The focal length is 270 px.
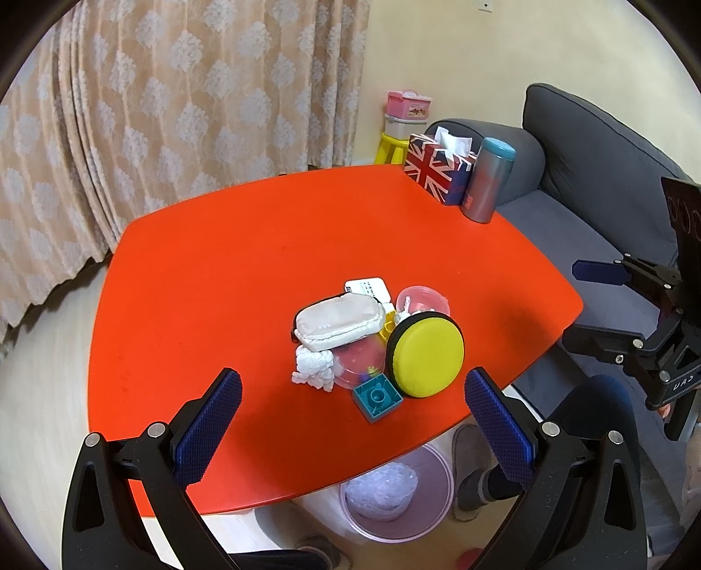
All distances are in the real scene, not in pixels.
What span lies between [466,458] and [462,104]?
1.691 m

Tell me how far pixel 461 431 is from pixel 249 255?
66.2cm

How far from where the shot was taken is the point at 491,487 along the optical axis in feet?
1.336

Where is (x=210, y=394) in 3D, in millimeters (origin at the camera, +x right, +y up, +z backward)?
(-52, -35, -83)

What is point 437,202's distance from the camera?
1.610 feet

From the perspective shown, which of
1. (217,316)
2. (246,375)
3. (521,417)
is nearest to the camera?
(521,417)

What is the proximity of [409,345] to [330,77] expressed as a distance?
128.5 cm

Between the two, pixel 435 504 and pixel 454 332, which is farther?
pixel 435 504

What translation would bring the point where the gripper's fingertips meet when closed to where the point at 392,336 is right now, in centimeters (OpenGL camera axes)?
(3.3, 0.1, -9.2)

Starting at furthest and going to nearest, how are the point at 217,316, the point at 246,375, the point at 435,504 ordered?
the point at 435,504
the point at 217,316
the point at 246,375

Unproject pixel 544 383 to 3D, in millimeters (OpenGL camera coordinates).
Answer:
(565, -255, -623)

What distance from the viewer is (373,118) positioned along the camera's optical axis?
4.309ft

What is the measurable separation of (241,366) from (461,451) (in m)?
0.614

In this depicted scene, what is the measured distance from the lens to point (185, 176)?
900mm

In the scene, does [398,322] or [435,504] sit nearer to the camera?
[398,322]

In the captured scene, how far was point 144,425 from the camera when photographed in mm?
182

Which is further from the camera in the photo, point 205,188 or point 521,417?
point 205,188

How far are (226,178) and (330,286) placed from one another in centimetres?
106.4

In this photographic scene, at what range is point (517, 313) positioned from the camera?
1.046ft

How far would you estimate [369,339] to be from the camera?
26.1 cm

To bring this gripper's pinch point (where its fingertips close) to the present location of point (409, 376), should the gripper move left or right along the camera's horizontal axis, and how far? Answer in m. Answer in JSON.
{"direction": "right", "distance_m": 0.046}

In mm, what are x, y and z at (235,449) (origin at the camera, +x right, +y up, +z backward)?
(-103, -132, -190)

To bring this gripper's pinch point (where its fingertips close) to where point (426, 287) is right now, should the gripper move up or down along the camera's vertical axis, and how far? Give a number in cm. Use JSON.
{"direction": "up", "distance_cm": 4.5}

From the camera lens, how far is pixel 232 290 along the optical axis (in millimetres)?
305

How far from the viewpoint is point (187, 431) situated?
0.064m

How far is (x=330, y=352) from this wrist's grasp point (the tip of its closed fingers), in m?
0.099

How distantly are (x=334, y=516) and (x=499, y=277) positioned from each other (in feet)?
2.018
